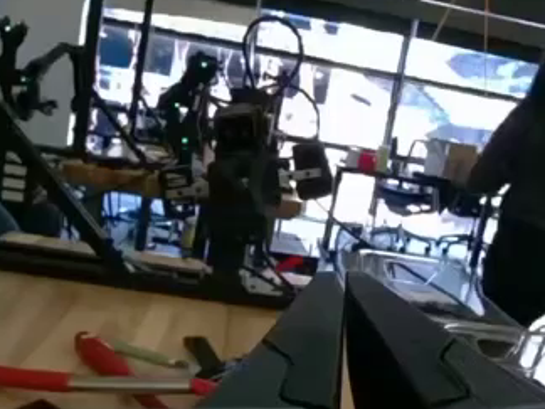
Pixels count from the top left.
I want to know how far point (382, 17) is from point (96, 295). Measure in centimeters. 416.6 centimeters
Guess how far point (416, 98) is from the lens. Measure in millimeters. 4476 millimeters
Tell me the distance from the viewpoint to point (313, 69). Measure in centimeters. 442.4 centimeters
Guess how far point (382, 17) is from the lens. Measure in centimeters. 438.2 centimeters
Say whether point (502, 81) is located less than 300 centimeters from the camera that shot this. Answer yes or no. no
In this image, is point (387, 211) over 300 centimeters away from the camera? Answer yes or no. yes
